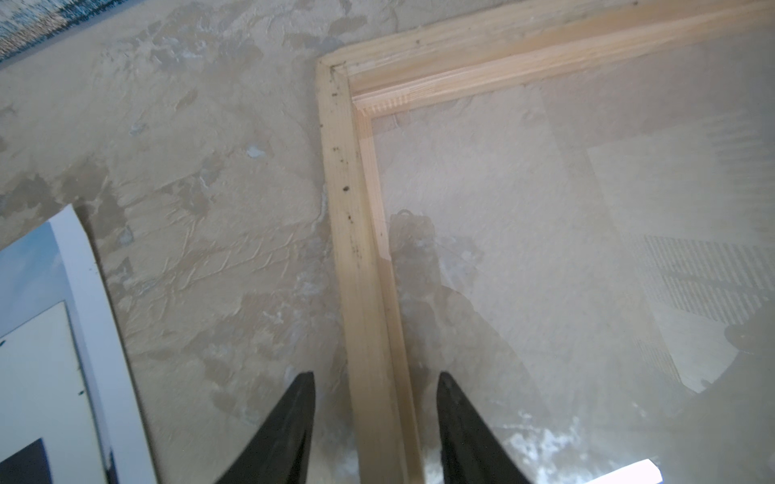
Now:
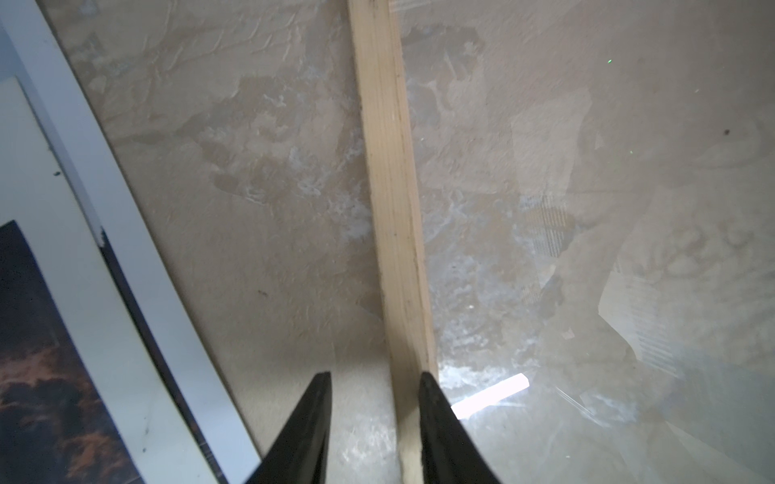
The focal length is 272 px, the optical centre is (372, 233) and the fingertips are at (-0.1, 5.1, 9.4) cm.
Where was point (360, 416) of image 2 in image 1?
out of view
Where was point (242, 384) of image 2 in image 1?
out of view
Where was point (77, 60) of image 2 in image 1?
[112, 282]
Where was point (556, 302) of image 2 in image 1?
out of view
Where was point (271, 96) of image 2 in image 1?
[270, 313]
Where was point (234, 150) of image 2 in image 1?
[233, 368]
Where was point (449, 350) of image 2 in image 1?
out of view
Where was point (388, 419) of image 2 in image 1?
out of view
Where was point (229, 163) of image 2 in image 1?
[228, 381]
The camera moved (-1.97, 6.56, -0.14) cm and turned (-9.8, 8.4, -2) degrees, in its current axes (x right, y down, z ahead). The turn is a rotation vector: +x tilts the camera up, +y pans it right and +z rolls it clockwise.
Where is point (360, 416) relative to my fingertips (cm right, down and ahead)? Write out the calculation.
Match in image 1: out of view, so can't triangulate
Depth by eye ≈ 11.7 cm
Right of the camera ≈ -0.5 cm
Down from the camera ≈ 7.4 cm
Offset = (right, down, depth) − fingertips = (-0.5, 7.4, 11.7) − (-0.1, 5.1, 9.4) = (-0.4, 2.3, 2.3) cm
If I closed now, would that point be between the fingertips? no
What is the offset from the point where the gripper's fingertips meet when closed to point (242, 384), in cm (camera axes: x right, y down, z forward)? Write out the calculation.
Match in image 1: out of view, so can't triangulate
Depth by eye ≈ 11.7 cm
Right of the camera ≈ -5.6 cm
Down from the camera ≈ 6.1 cm
Offset = (right, down, depth) − fingertips = (-5.6, 6.1, 11.7) − (-0.1, 5.1, 9.4) = (-5.5, 1.0, 2.3) cm
If I closed now, would that point be between the fingertips? no
